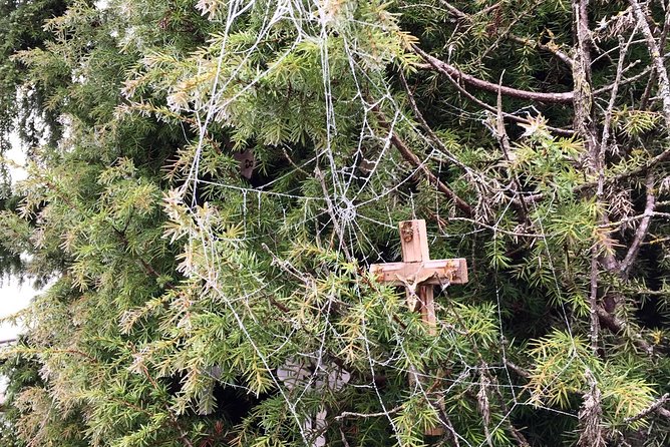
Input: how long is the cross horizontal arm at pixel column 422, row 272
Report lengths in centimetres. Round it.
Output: That's around 9 centimetres.
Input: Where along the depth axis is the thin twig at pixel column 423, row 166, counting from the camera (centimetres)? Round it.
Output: It's roughly 70 centimetres from the lens.
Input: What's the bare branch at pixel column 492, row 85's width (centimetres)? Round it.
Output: Looks like 1 centimetre.
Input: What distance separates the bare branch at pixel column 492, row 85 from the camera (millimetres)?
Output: It's about 801 millimetres away.
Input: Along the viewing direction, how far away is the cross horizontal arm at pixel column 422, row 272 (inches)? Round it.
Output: Its depth is about 27 inches.
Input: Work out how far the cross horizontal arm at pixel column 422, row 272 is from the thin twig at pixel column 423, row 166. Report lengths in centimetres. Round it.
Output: Around 10 centimetres, point to point.
